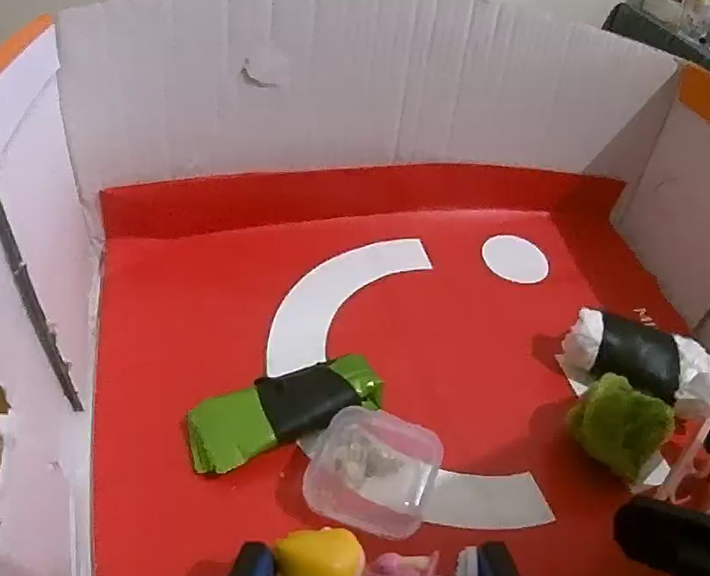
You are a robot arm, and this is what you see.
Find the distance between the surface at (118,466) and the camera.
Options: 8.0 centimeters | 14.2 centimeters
14.2 centimeters
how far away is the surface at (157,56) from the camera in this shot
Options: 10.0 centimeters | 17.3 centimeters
17.3 centimeters
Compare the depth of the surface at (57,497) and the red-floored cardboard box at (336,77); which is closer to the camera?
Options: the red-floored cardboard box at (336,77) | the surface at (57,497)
the surface at (57,497)
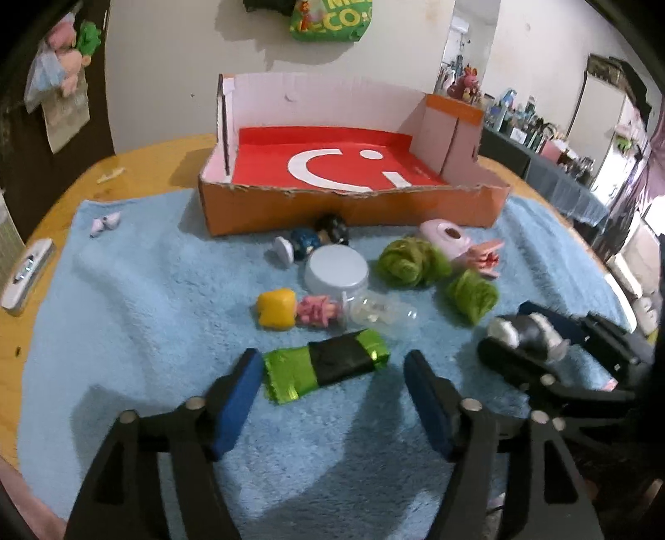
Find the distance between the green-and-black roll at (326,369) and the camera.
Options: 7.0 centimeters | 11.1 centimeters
11.1 centimeters
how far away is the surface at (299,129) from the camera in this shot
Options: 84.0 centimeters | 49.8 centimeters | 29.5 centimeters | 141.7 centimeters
29.5 centimeters
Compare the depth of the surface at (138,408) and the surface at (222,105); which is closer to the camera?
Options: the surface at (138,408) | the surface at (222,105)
the surface at (138,408)
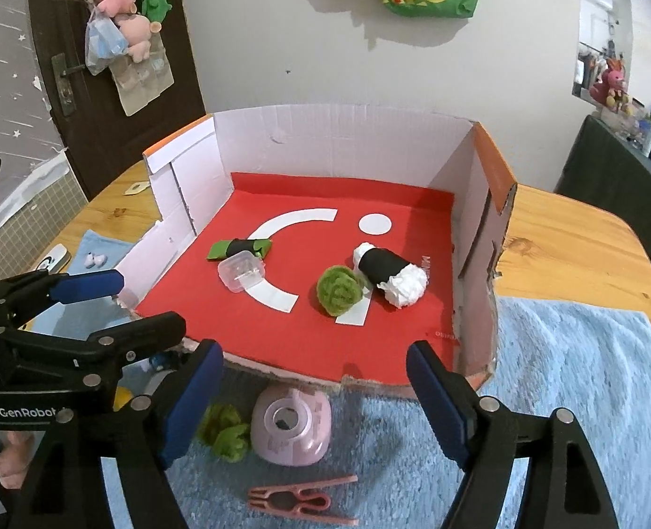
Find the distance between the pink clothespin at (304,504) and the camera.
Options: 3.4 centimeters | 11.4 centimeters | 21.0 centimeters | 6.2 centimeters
11.4 centimeters
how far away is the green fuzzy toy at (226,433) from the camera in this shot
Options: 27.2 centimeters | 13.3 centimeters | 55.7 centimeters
13.3 centimeters
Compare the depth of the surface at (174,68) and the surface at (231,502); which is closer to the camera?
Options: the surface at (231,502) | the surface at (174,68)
the surface at (231,502)
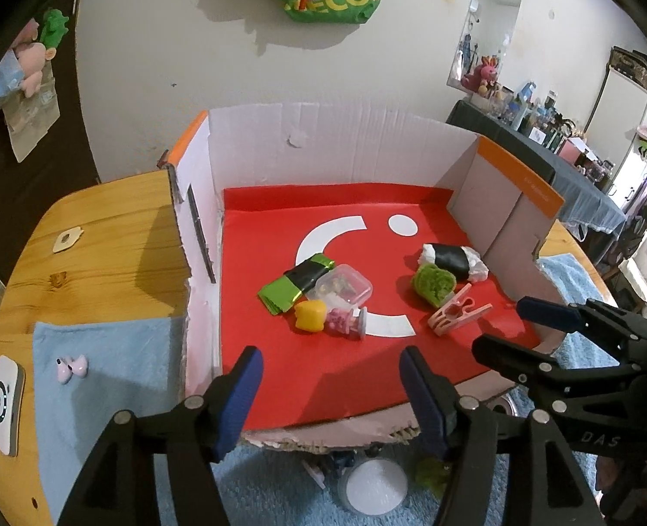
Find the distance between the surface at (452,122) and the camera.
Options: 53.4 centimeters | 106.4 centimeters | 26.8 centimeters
106.4 centimeters
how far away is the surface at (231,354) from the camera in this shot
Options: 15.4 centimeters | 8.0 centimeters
15.4 centimeters
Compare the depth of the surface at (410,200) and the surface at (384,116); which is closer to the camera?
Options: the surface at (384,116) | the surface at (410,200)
the surface at (384,116)
